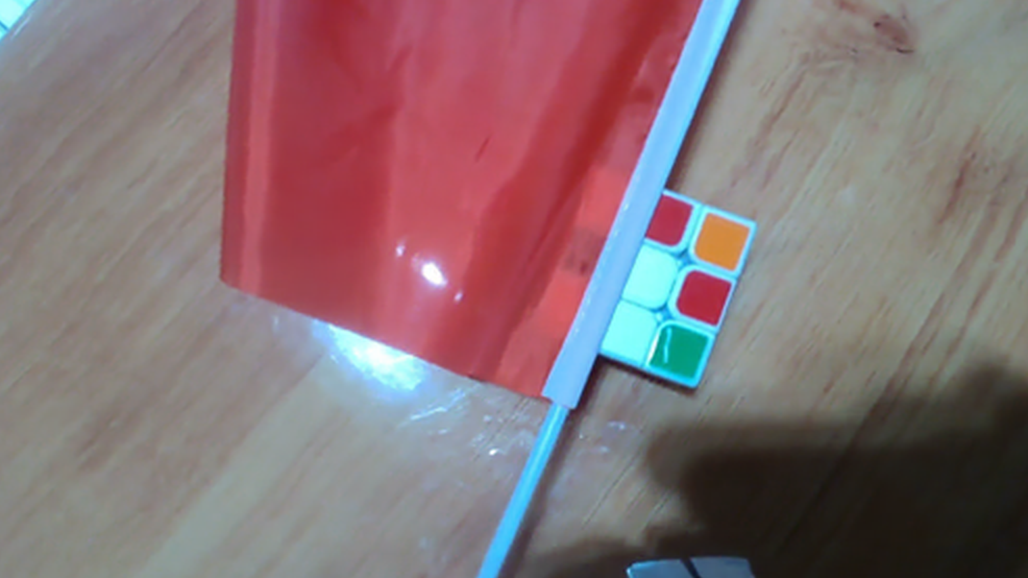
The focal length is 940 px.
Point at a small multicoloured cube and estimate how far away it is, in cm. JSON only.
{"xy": [668, 318], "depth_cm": 29.5}
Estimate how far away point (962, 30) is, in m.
0.346
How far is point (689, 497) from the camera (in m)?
0.350
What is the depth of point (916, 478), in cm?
35.0
